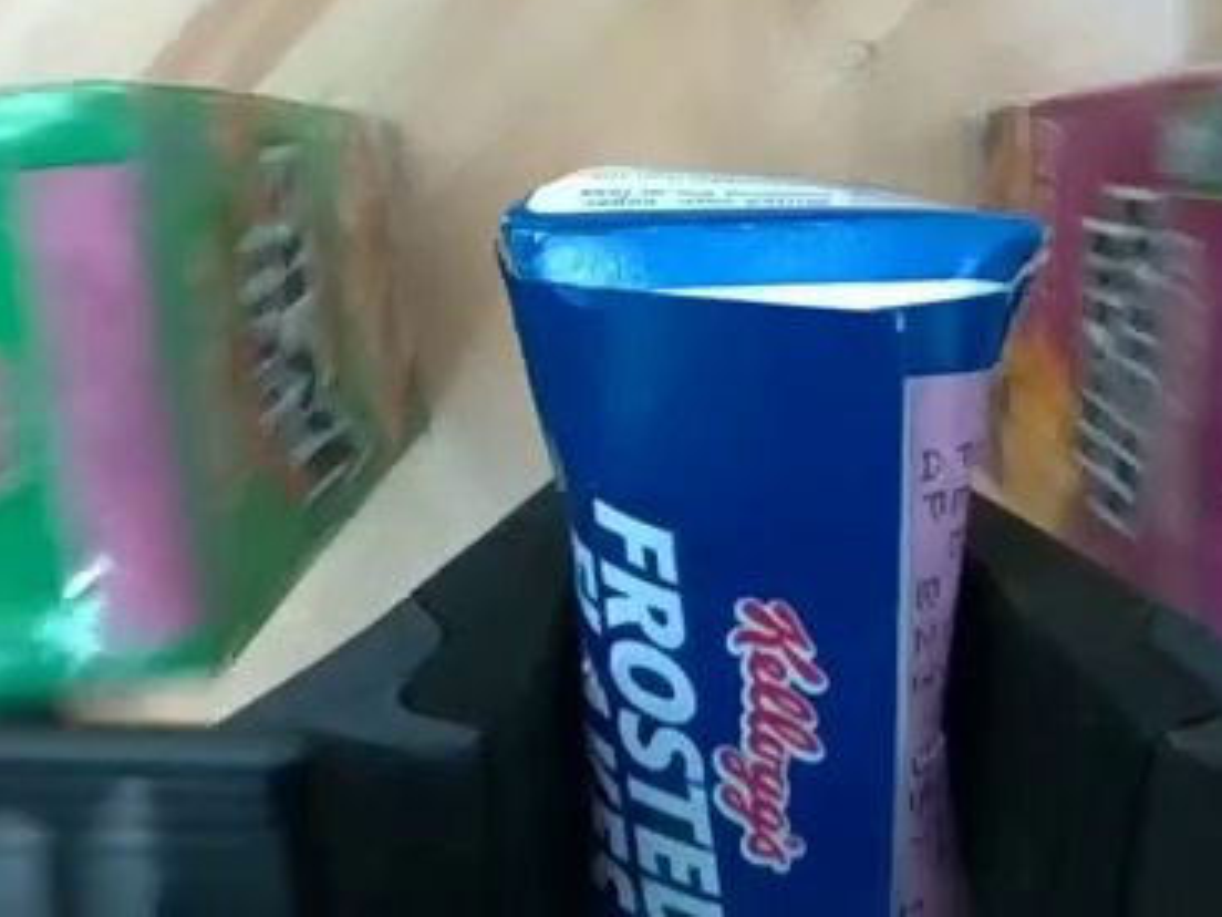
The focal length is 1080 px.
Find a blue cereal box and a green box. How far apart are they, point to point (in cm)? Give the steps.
Blue cereal box: at (765, 317), depth: about 6.6 cm
Green box: at (94, 257), depth: about 11.7 cm
Difference in the image plane: about 6.9 cm
Depth difference = 11.7 - 6.6 = 5.1 cm
Straight-line distance = sqrt(difference in the image plane^2 + depth difference^2) = sqrt(6.9^2 + 5.1^2) = 8.6 cm
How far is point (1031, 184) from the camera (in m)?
0.19
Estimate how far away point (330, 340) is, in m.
0.18
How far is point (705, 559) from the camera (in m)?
0.07
